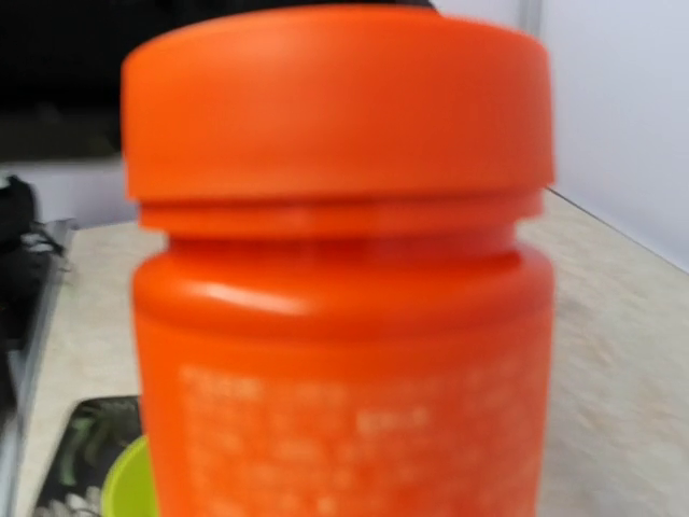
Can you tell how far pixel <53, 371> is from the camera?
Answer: Approximately 453 mm
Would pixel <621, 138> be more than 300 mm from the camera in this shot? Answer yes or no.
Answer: Yes
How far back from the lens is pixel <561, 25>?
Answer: Approximately 785 mm
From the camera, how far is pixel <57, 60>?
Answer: Approximately 117 mm
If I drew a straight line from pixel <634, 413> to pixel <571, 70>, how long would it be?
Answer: Approximately 579 mm
